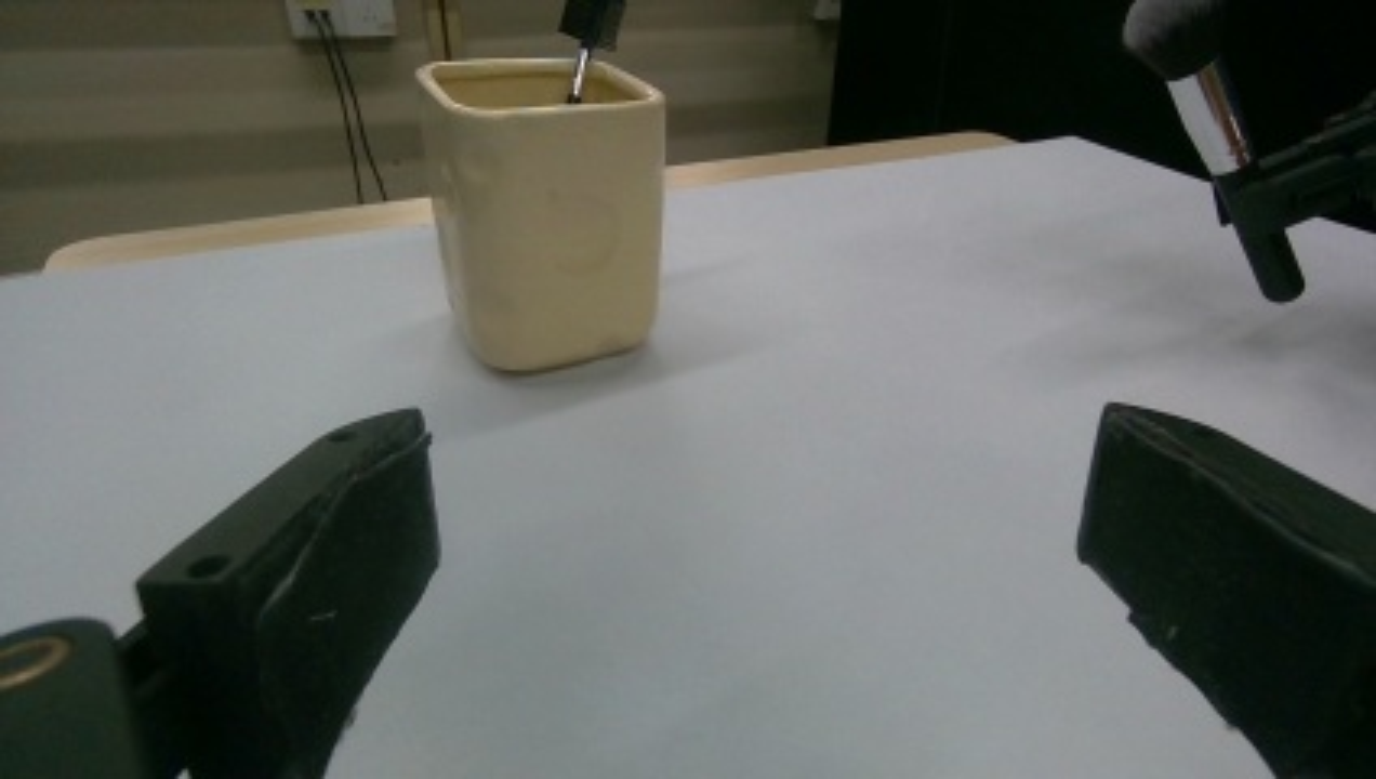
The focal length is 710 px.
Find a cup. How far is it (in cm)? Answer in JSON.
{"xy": [543, 167], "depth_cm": 24.5}
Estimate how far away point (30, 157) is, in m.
1.091
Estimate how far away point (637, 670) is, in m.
0.190
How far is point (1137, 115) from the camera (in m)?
1.075
